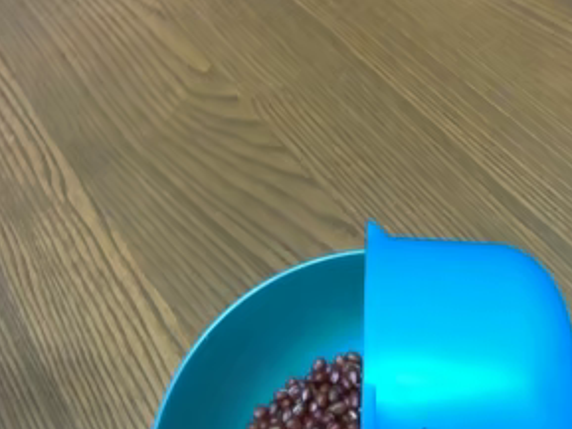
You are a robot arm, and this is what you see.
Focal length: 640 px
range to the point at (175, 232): 419 millimetres.
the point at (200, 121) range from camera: 469 millimetres.
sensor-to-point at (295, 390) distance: 295 millimetres.
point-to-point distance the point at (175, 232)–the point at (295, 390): 160 millimetres.
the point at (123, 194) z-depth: 444 millimetres.
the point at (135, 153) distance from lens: 463 millimetres.
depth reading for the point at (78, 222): 438 millimetres.
